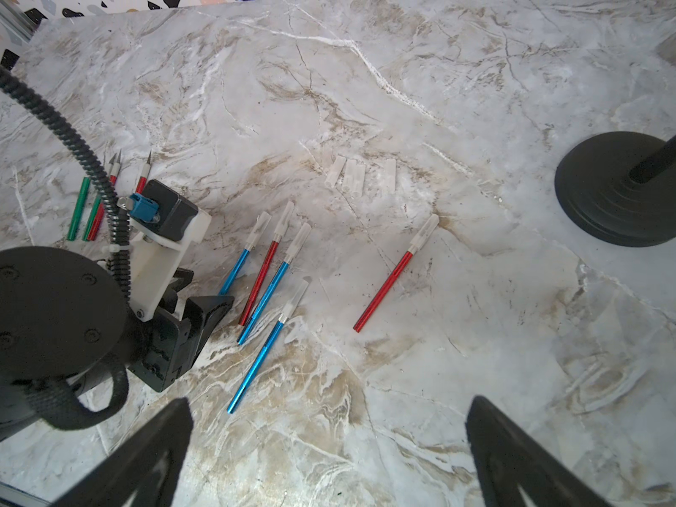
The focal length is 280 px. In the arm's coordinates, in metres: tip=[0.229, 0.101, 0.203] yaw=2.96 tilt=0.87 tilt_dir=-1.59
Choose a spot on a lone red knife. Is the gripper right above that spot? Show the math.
Lone red knife: pixel (391, 276)
Going straight down, the gripper lands at: (370, 392)
Error right in the picture: about 0.026 m
Error up in the picture: about 0.101 m
Picture right, in the arm's axes = (cos(yaw), sin(yaw)) = (cos(2.96), sin(2.96)) = (-0.984, 0.181)
Picture up, in the arm's axes = (-sin(yaw), cos(yaw)) = (-0.181, -0.984)
Move = error right * picture right + error up * picture up = 0.026 * (-0.984, 0.181) + 0.101 * (-0.181, -0.984) = (-0.044, -0.095) m
Goal = tip + move = (0.229, 0.101) + (-0.044, -0.095) = (0.185, 0.006) m
Distance to move = sqrt((-0.044)^2 + (-0.095)^2) = 0.105 m
Lined up (within 0.02 m)? 0.105 >= 0.02, so no
